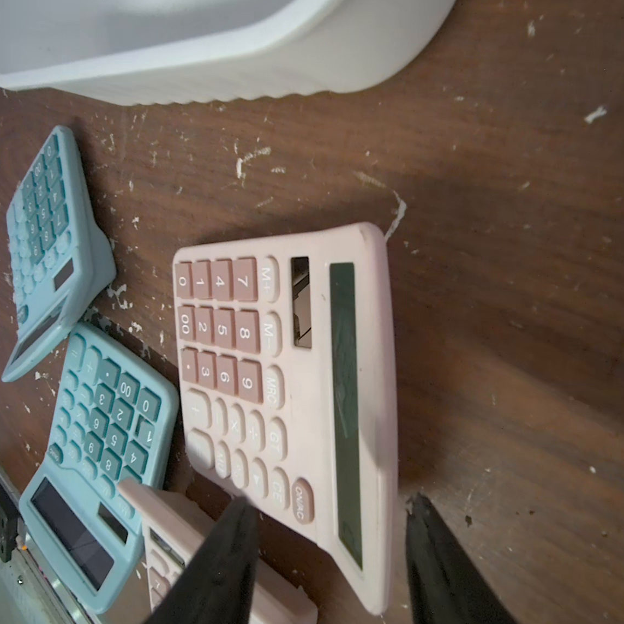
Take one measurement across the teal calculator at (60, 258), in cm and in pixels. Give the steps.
True size ~ 13.8 cm
Endpoints: (58, 342), (64, 126)
Size in pixels = sqrt((64 - 58)**2 + (342 - 126)**2) = 216 px
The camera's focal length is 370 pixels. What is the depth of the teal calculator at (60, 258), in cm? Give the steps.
Distance from the camera = focal length * true size / size in pixels = 370 * 13.8 / 216 = 23.6 cm
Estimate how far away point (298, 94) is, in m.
0.162
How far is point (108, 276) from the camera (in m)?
0.244
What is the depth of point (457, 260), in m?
0.135
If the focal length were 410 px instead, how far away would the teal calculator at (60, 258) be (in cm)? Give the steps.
Distance from the camera = focal length * true size / size in pixels = 410 * 13.8 / 216 = 26.2 cm
